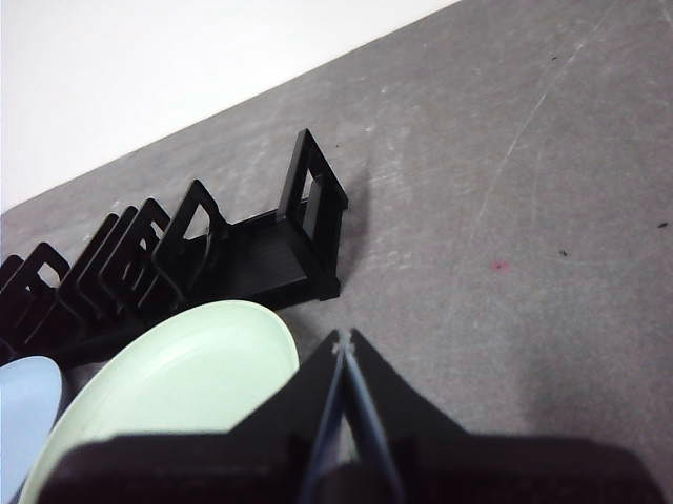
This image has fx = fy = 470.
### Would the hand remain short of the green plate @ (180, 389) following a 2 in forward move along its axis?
yes

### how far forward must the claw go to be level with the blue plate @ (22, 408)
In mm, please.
211 mm

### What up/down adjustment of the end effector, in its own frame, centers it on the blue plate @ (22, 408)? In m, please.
down 0.198 m

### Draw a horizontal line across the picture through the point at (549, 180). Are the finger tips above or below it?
below

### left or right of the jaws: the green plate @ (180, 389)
left

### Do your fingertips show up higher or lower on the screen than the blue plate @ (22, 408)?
higher

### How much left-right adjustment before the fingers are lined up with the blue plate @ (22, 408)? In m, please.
left 0.272 m

